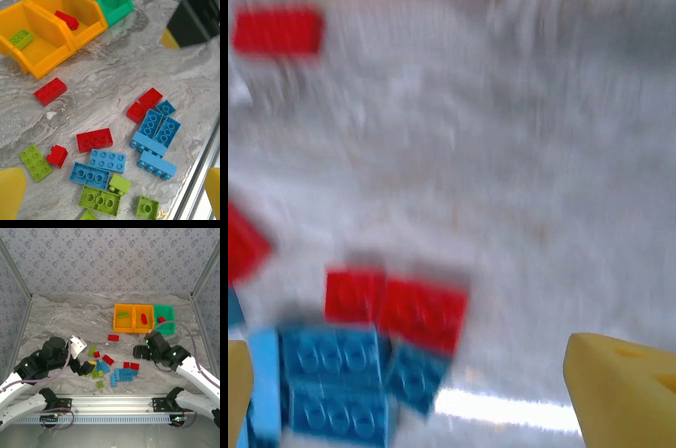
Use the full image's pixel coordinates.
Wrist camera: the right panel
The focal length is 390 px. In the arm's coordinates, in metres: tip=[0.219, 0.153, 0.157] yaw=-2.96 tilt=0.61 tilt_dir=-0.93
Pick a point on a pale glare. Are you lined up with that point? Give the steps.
Pale glare: at (502, 408)
Where the gripper would land if lowered vertically: (481, 288)
Error right in the image: about 0.010 m
Error up in the image: about -0.070 m
Image right, in the arm's axes = (cos(yaw), sin(yaw)) = (cos(-2.96), sin(-2.96)) = (-0.984, -0.181)
Image up, in the arm's axes = (-sin(yaw), cos(yaw)) = (0.181, -0.984)
Move = error right * image right + error up * image up = 0.010 * (-0.984, -0.181) + (-0.070) * (0.181, -0.984) = (-0.023, 0.067) m
New position = tip + move = (0.219, 0.153) + (-0.023, 0.067) = (0.196, 0.220) m
Length of the move = sqrt((-0.023)^2 + 0.067^2) = 0.071 m
Lined up (within 0.02 m)? 0.071 >= 0.02, so no
